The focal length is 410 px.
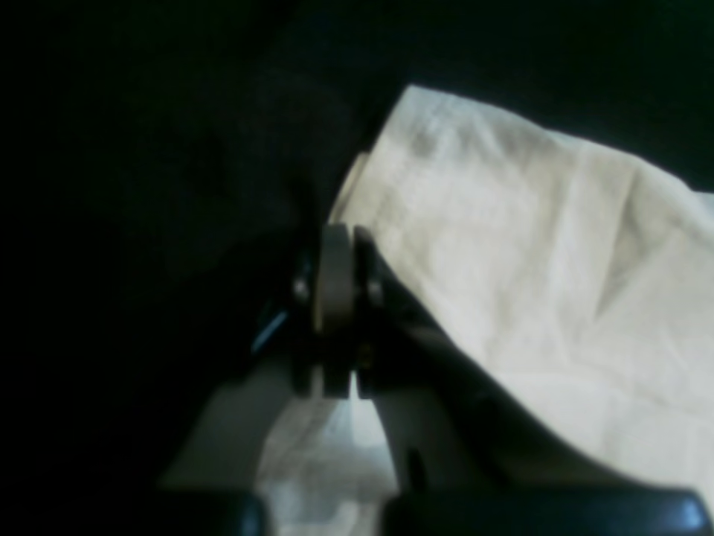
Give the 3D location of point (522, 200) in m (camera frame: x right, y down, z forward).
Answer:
(0.050, -0.020, 0.126)

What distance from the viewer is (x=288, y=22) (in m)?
0.108

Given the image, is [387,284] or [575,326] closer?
[387,284]

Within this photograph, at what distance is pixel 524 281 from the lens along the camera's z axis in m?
0.126

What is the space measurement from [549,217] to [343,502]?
0.103m

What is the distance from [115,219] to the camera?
101mm

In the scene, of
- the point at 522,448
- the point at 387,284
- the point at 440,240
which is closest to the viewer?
the point at 522,448

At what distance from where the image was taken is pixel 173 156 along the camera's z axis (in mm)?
103

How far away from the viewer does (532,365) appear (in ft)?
0.419

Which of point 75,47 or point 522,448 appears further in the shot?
point 75,47

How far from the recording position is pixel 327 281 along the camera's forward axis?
9.6cm

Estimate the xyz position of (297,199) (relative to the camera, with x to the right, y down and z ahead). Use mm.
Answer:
(-17, -19, 112)

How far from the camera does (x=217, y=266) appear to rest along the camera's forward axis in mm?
106

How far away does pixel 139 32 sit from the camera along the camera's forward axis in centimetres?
10.1

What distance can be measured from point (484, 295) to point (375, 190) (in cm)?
4.6

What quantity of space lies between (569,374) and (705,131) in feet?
0.297

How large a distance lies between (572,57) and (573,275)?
6.6 cm

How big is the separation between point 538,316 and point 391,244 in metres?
0.051

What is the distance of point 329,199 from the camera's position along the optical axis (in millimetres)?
114

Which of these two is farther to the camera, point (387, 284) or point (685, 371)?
point (685, 371)

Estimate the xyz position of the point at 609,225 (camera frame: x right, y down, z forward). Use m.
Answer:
(0.079, -0.013, 0.131)

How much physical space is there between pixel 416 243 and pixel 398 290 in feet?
0.110

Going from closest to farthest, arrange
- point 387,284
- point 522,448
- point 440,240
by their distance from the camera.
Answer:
point 522,448 → point 387,284 → point 440,240
